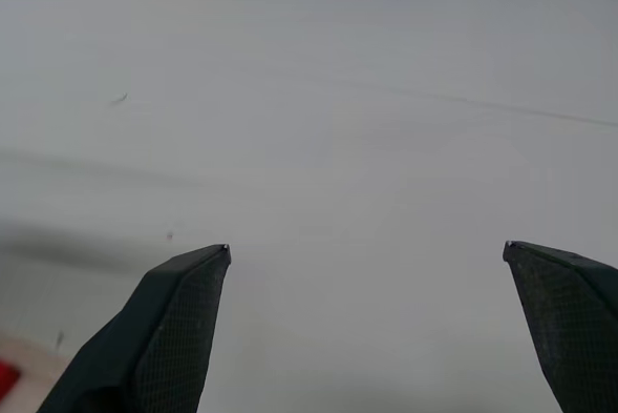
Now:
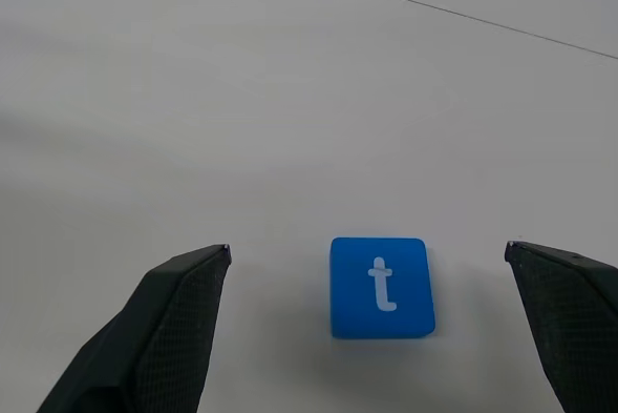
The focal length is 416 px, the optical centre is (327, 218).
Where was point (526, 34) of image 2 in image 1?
[615, 115]
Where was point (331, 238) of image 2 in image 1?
hidden
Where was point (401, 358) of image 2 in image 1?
out of view
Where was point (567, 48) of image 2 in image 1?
out of view
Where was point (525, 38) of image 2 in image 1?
[616, 117]
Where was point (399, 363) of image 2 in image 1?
out of view
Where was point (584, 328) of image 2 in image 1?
on the gripper
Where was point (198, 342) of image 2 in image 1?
on the gripper
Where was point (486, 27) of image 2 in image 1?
[585, 113]
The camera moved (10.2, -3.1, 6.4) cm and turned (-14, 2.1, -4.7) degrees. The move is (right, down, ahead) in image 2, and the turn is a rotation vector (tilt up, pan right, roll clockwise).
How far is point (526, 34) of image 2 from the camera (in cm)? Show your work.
In image 1: (615, 115)
Lens distortion: small
With the camera's turn undone = (615, 115) rotated by (14, -2.1, 4.7) degrees = (629, 28)
Shift in x = 629 - 526 = 103 px
Pixels from centre = 629 - 327 = 302 px
Depth = (focal length × move right - pixels from centre × move ahead) / shift = (416 × 10.2 - 302 × 6.4) / 103 = (4243.2 - 1932.8) / 103 = 2310.4 / 103 = 22.4 cm
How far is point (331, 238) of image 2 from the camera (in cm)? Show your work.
In image 1: hidden, so can't triangulate
Depth by eye ≈ 14.8 cm
